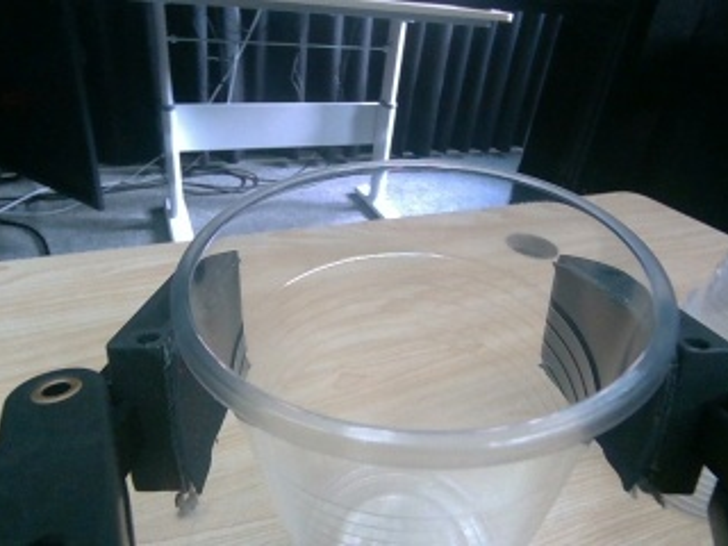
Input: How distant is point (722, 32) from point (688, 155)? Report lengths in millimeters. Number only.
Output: 305
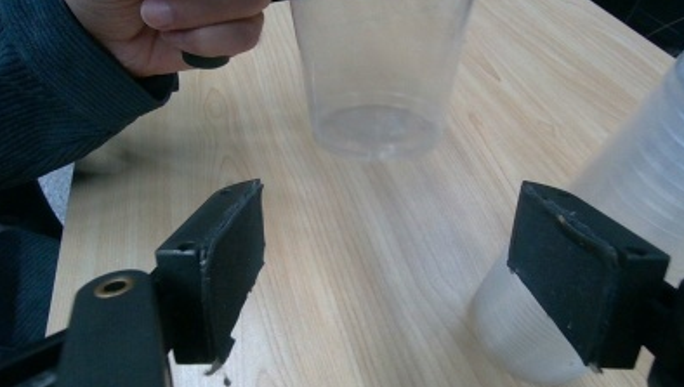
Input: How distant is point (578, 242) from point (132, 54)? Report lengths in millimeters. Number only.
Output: 217
